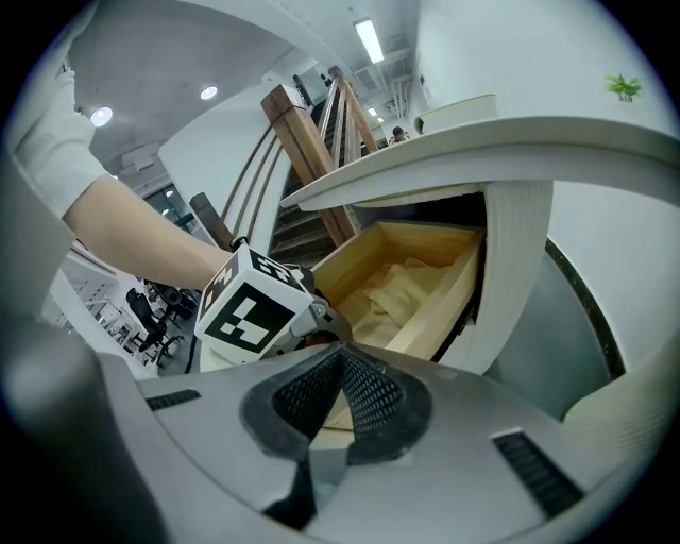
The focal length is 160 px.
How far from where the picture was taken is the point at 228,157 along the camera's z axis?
1.596 meters

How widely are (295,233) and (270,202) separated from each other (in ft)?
2.472

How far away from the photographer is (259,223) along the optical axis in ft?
6.396

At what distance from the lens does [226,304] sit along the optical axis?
0.102 m

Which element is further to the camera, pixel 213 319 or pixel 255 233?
pixel 255 233

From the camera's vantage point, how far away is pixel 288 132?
2.101 ft

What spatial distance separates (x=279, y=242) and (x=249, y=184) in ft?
3.046

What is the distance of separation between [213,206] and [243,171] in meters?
0.812

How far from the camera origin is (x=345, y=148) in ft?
4.254

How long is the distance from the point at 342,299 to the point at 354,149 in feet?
6.037

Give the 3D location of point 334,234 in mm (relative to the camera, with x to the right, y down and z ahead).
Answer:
(-70, -208, 1028)

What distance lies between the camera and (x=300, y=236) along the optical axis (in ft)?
6.271

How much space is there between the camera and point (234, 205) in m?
1.658

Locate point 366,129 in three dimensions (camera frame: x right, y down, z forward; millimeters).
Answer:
(321, -2087, 1989)

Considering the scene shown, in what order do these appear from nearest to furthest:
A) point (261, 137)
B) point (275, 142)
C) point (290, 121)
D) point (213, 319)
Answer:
point (213, 319) → point (290, 121) → point (261, 137) → point (275, 142)

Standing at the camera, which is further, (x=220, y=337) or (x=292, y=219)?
(x=292, y=219)

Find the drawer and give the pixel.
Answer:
(431, 320)

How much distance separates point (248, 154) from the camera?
1.852m
